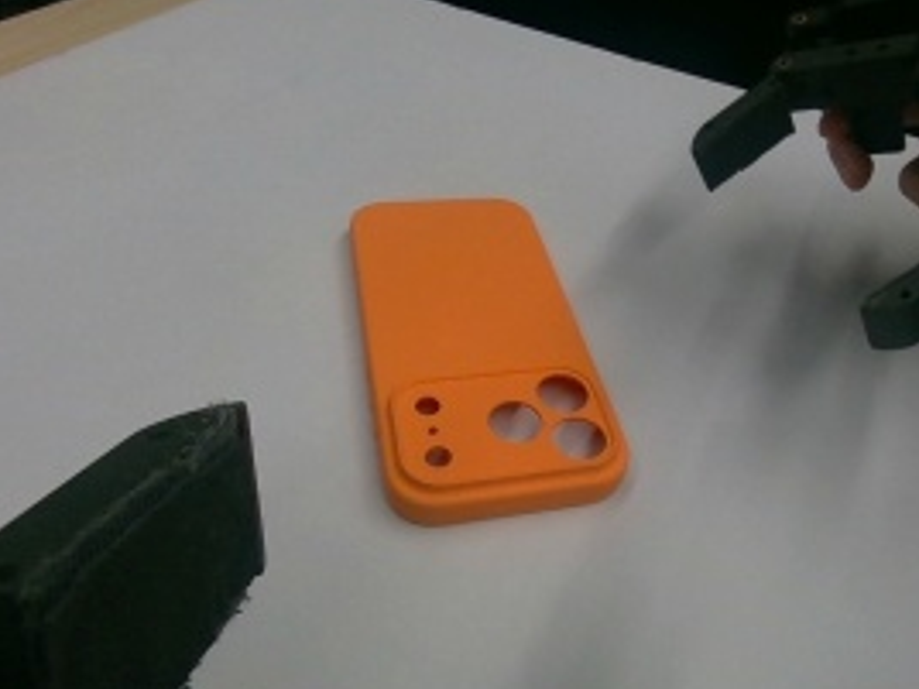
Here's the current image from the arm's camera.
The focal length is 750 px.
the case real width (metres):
0.075
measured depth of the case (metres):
0.251
